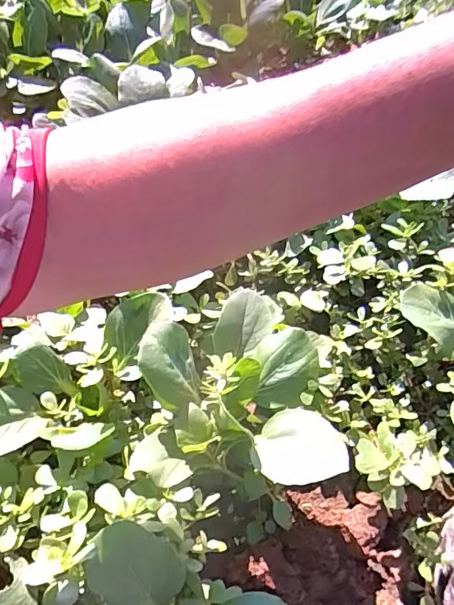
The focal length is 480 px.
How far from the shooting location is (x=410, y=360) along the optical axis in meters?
0.467

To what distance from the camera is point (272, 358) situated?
1.376 feet

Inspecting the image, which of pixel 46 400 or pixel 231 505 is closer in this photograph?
pixel 46 400

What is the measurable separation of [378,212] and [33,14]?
489 mm

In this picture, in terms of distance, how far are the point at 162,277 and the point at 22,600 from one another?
10.52 inches

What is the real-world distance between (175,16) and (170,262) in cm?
53.3

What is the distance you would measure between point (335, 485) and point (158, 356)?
0.221 m

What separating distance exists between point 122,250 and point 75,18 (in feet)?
1.711

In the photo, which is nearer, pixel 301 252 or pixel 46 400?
pixel 46 400

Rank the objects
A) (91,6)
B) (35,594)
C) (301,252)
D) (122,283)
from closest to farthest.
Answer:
1. (122,283)
2. (35,594)
3. (301,252)
4. (91,6)

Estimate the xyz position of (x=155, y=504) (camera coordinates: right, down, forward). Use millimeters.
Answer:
(-53, 151, 358)

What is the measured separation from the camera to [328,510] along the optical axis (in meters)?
0.446

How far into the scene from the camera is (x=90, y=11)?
599mm

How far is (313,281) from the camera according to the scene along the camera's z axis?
0.509m

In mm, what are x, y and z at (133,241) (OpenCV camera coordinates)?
(-42, -28, 215)

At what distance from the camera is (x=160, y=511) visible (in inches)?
14.07

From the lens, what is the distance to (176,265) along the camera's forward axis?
23.1cm

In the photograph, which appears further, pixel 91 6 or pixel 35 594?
pixel 91 6

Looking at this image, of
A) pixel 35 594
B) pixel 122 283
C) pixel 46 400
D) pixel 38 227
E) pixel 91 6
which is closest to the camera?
pixel 38 227

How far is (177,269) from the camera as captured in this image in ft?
0.768

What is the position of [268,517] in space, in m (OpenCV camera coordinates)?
(0.037, 0.195, 0.436)

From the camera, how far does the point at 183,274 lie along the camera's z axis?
241mm

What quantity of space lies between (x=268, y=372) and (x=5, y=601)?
0.837ft
